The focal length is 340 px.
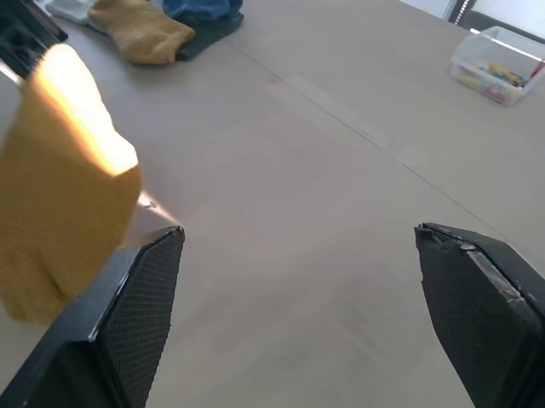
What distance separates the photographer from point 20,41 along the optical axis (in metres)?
0.20

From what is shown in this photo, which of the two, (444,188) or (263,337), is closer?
(263,337)

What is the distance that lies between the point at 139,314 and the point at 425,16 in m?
0.69

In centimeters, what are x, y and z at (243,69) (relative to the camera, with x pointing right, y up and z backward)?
(-2.8, 16.0, -39.8)

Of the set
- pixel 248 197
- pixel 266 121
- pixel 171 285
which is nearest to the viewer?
pixel 171 285

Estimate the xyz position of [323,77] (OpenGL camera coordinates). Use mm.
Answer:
(68, 151, -403)

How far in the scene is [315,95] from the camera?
376 mm

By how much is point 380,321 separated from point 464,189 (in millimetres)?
167

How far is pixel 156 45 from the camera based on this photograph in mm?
377

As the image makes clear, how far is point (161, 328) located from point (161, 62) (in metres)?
0.36

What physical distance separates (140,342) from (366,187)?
0.822 ft

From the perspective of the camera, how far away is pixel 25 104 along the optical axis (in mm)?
153

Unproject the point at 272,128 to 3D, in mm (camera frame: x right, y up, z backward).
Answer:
(5, 73, -330)

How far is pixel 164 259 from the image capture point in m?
0.09

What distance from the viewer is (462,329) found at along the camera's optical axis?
0.07m

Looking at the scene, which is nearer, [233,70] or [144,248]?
[144,248]

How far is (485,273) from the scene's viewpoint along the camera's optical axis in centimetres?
6.6

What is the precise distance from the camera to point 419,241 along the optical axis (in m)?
0.10

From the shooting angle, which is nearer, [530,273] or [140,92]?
[530,273]

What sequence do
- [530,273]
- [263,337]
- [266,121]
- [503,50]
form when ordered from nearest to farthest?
[530,273]
[263,337]
[266,121]
[503,50]

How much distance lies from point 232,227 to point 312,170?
3.72 inches

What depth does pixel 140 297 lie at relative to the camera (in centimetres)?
7.0

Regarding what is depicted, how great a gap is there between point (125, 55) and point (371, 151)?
0.29 m
